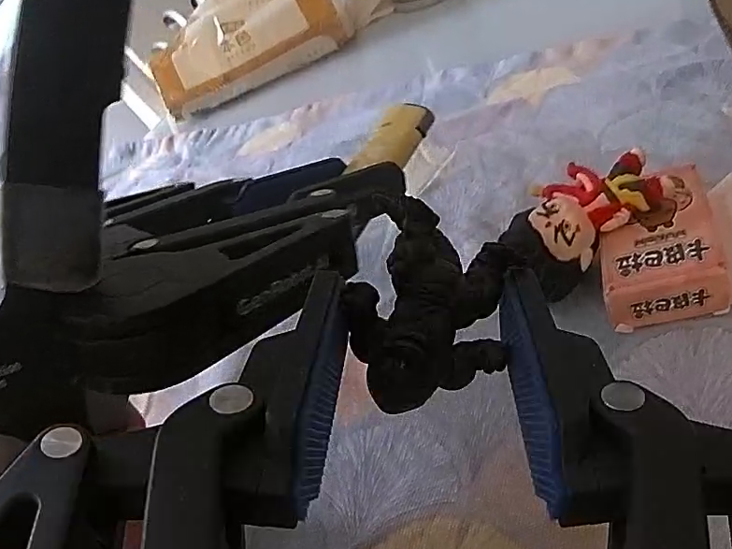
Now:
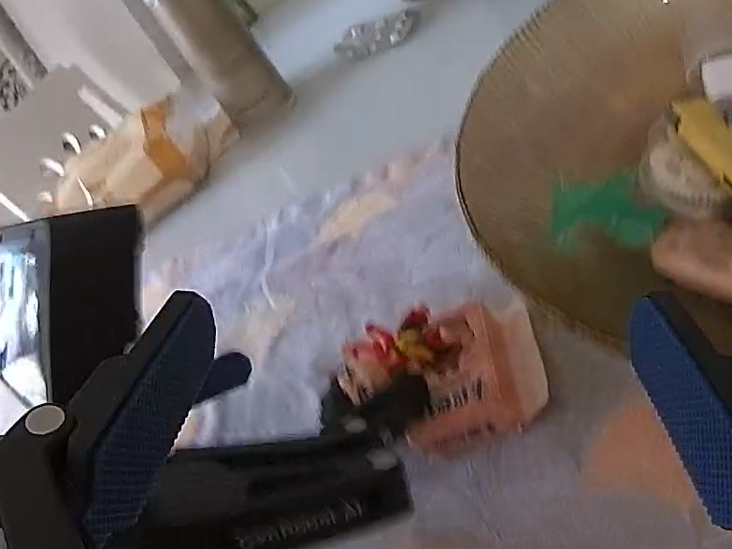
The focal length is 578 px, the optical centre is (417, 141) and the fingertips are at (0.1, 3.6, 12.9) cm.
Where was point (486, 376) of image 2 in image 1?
[705, 238]
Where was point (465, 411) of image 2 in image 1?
[679, 270]
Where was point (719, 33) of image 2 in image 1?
out of view
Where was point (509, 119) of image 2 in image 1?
out of view
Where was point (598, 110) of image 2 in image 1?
out of view
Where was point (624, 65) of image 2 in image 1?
out of view
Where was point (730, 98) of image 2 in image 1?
out of view
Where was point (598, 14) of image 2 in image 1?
out of view
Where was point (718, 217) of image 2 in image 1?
out of view
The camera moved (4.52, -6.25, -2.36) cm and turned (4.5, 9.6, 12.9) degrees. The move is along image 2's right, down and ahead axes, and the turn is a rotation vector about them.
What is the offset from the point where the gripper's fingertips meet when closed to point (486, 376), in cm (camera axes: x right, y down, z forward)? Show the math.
In image 1: (705, 238)
Lens distortion: too large to triangulate
Estimated depth: about 20.4 cm
Right of the camera: about 2.6 cm
Down from the camera: about 8.9 cm
From the fingertips = (right, down, depth) - fingertips = (2.6, 8.9, 20.4) - (0.1, 3.6, 12.9) = (2.5, 5.3, 7.5) cm
Between the fingers? no
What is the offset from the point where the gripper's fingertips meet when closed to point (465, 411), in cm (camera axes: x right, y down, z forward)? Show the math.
In image 1: (679, 270)
Lens distortion: too large to triangulate
Estimated depth: about 19.6 cm
Right of the camera: about 1.7 cm
Down from the camera: about 10.0 cm
From the fingertips = (right, down, depth) - fingertips = (1.7, 10.0, 19.6) - (0.1, 3.6, 12.9) = (1.6, 6.4, 6.7) cm
Between the fingers? no
